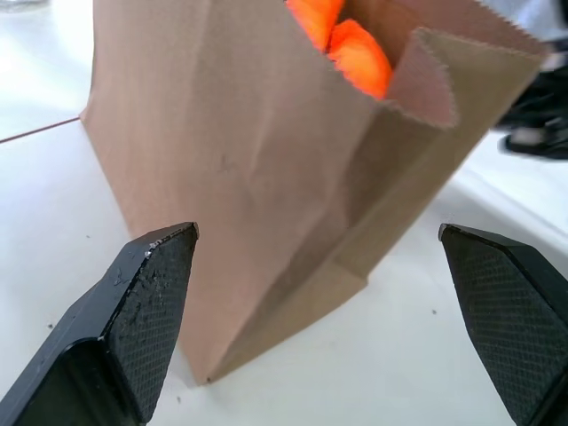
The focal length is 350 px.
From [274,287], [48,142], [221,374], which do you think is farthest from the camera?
[48,142]

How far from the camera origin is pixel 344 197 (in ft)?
0.259

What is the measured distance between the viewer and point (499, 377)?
74 millimetres

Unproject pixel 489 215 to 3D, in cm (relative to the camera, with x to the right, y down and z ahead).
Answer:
(17.8, 0.2, 30.0)

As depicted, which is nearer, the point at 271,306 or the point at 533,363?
the point at 533,363

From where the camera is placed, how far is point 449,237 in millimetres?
96

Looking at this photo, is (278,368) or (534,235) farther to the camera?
(534,235)

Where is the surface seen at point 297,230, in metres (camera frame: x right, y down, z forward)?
(0.004, 0.005, 0.091)

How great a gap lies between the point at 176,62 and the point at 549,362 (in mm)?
132

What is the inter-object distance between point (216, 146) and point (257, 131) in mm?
24

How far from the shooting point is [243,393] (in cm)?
15.6

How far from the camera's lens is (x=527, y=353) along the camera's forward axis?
0.216 ft

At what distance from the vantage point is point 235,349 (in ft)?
0.466

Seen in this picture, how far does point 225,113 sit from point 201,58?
22mm

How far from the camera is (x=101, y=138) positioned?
0.729 feet

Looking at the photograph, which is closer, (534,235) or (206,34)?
(206,34)

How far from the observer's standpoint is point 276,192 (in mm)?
94

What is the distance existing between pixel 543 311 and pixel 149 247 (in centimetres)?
7.7

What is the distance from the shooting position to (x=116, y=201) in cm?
21.1

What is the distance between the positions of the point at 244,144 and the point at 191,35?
0.044 meters

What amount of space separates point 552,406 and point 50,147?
27.3 centimetres

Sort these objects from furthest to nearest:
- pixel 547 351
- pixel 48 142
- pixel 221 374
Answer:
pixel 48 142 → pixel 221 374 → pixel 547 351

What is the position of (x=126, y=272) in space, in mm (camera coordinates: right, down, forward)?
(-30, 12, 66)
